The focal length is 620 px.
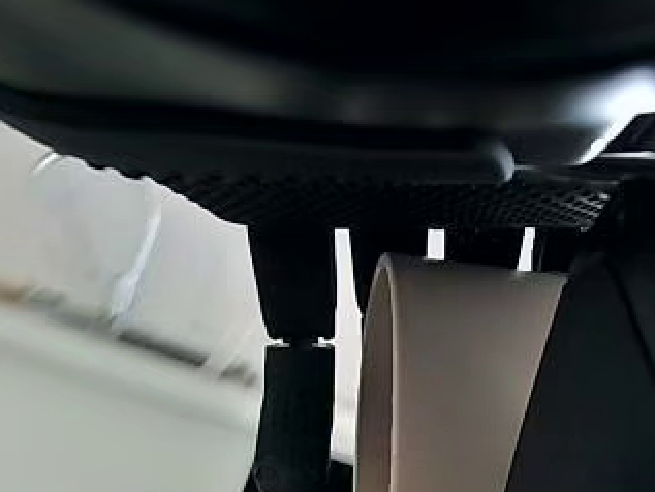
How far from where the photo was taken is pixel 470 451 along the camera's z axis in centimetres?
8.5

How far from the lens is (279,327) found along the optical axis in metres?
0.14

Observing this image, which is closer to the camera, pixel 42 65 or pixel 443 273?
pixel 42 65

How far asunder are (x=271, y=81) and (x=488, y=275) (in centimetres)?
6.6

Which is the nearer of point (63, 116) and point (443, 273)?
point (63, 116)

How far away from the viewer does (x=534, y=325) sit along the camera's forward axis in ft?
0.32

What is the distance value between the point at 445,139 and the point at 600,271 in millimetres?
20

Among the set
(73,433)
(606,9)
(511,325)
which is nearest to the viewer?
(606,9)

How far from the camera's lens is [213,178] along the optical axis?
78 mm

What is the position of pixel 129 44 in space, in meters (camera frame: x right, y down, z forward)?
(-0.015, -0.016, 0.056)

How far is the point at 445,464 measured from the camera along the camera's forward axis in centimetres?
8.5

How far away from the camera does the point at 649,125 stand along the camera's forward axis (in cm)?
5.6

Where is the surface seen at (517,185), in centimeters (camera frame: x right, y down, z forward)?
(2.3, -0.8, 7.5)

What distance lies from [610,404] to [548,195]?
28 mm

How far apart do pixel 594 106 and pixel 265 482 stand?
0.11 m

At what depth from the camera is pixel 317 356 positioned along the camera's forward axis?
14.0cm

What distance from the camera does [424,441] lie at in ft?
0.28

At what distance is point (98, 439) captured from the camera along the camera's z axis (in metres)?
0.92

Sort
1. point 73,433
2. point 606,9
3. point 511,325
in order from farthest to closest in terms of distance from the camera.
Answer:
point 73,433, point 511,325, point 606,9

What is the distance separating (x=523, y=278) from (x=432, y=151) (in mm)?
58

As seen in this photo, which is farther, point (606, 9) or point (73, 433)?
point (73, 433)

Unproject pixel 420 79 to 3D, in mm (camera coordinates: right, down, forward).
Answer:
(8, -13, 53)
